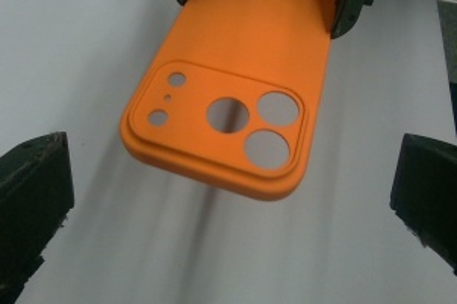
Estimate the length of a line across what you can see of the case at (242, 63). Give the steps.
Real size ≈ 7.4 cm
Edge pixels: (164, 39), (322, 88)
Size in the image = √((322 - 164)² + (88 - 39)²) = 165 px
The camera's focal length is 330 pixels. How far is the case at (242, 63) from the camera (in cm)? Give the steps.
Distance = focal length × real size / size in the image = 330 × 7.4 / 165 = 14.8 cm
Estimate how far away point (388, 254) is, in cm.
20.1
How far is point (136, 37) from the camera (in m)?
0.277
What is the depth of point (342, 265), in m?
0.197
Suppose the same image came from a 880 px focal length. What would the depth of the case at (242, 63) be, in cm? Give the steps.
Distance = focal length × real size / size in the image = 880 × 7.4 / 165 = 39.5 cm
